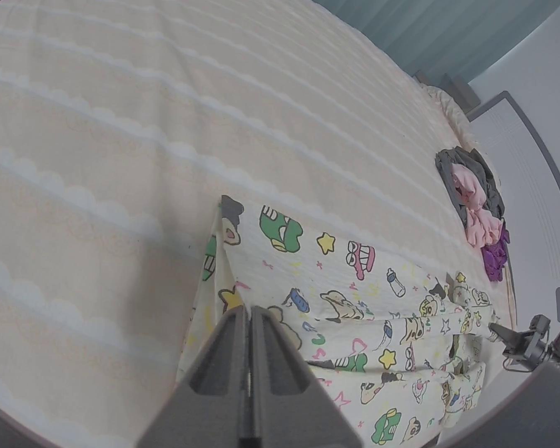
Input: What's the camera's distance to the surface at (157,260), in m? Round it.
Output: 0.14 meters
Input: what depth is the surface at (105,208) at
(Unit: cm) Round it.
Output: 12 centimeters
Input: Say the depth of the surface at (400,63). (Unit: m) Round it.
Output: 1.17 meters
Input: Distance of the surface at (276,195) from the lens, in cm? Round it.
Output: 21 centimeters
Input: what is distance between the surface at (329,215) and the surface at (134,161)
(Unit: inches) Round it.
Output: 8 inches
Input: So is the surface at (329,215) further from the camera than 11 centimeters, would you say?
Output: yes
